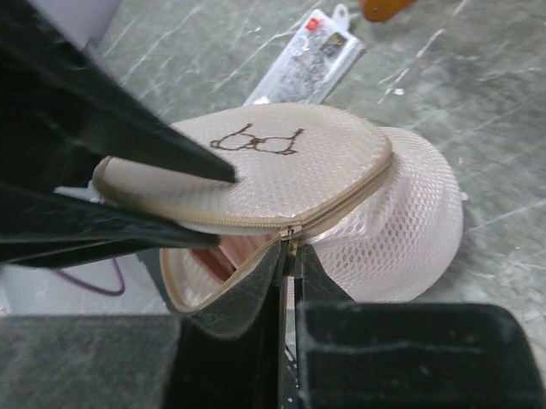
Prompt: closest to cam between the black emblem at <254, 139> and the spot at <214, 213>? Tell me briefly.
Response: The spot at <214, 213> is nearer.

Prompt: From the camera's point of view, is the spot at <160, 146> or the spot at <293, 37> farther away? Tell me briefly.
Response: The spot at <293, 37> sits farther back.

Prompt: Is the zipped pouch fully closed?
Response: No, it's partly open.

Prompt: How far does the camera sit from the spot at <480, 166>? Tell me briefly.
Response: Looks like 28.0 centimeters.

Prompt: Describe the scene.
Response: A pale, textured zippered pouch with a dark line drawing on top is held near black gripper fingers over a grey, marble-patterned surface. Behind it lies a flat package with a small red label, and part of an orange-brown object shows at the top edge. A purple cord is visible on the left.

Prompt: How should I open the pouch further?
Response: Hold the fabric steady and draw the zipper pull gently along its track so the soft material doesn't snag.

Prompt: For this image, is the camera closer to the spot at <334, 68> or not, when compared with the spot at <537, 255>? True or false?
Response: False

